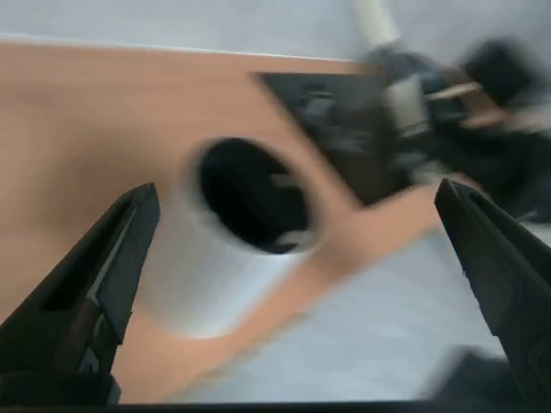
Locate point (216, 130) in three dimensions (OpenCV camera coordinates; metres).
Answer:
(-0.121, -0.155, 0.759)

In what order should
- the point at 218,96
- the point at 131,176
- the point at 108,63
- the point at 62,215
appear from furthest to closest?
the point at 218,96 → the point at 108,63 → the point at 131,176 → the point at 62,215

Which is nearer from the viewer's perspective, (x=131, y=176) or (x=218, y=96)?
(x=131, y=176)

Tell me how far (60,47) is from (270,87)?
0.467 m

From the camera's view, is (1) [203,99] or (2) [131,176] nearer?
(2) [131,176]

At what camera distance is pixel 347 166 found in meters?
0.769

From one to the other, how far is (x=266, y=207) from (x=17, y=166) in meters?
0.347

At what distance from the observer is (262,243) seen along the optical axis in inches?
13.71

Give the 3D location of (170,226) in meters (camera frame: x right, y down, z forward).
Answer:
(-0.096, 0.018, 0.340)

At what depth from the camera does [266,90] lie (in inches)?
36.71

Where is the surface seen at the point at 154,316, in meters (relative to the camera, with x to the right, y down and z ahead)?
(-0.144, 0.130, 0.440)

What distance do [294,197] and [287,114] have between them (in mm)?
562

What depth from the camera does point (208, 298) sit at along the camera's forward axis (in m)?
0.396

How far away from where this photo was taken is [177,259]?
362 mm

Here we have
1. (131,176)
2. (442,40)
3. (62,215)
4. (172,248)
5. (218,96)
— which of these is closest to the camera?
(172,248)

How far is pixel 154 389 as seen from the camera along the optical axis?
0.412 m

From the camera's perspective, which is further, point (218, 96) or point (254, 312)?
point (218, 96)

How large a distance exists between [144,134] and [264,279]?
39.2 centimetres

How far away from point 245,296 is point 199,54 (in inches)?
26.78

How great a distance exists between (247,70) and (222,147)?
2.060 feet

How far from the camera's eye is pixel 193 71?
0.831 m

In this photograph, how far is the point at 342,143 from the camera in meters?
0.765

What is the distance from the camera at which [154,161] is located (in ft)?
2.025
